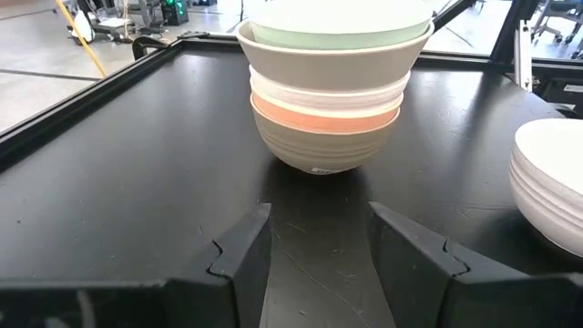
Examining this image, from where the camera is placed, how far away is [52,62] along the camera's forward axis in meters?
3.53

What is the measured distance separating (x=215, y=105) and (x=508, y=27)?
634mm

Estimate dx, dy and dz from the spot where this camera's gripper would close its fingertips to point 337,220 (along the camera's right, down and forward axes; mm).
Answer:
(30, 31, 162)

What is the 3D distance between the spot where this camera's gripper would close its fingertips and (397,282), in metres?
0.04

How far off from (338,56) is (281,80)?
0.05m

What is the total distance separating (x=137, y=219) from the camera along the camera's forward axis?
26.5 cm

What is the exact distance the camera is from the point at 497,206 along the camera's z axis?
11.58 inches

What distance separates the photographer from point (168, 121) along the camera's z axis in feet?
1.36

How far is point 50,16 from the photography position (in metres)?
5.18

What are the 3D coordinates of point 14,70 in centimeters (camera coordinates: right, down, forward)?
(-308.9, -106.5, 322.5)

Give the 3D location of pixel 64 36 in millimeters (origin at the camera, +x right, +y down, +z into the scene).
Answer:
(-3404, -1928, 4319)

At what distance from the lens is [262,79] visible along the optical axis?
24.4 centimetres

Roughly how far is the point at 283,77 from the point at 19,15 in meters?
7.29

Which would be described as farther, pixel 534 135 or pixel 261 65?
pixel 534 135

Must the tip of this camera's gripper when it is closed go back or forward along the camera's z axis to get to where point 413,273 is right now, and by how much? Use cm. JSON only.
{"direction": "back", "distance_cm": 3.6}

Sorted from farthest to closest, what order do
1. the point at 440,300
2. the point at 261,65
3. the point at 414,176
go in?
the point at 414,176 > the point at 261,65 > the point at 440,300

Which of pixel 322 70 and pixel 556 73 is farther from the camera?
pixel 556 73

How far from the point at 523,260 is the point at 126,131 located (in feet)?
1.50

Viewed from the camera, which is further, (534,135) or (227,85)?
(227,85)

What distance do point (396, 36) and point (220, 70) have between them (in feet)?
1.50

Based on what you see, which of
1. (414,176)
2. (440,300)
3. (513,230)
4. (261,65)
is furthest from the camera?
(414,176)

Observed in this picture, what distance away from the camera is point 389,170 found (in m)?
0.34

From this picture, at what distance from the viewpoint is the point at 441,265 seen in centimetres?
6.2

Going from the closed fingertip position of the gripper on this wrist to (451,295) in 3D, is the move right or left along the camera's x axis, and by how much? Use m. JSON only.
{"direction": "right", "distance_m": 0.022}

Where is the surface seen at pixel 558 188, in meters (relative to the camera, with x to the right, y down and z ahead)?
(0.187, 0.015, 0.206)

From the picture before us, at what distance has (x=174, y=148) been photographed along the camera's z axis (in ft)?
1.18

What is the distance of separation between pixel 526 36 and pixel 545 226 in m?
0.56
